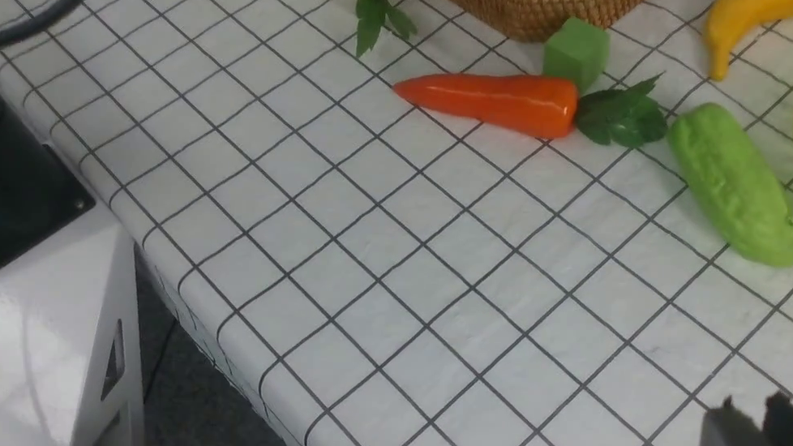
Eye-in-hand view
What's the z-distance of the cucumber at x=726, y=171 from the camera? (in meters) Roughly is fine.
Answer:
The camera is 0.46m from the cucumber at x=726, y=171.
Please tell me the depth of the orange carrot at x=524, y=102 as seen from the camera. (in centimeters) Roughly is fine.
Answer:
It's about 51cm away.
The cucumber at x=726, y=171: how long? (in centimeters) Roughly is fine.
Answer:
I make the cucumber at x=726, y=171 about 12cm.
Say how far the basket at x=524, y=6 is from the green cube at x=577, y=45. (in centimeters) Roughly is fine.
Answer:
My estimate is 6cm.
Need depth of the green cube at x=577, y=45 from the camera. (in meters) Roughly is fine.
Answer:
The green cube at x=577, y=45 sits about 0.53m away.
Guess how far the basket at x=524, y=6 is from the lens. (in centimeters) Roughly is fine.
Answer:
I'd estimate 55cm.
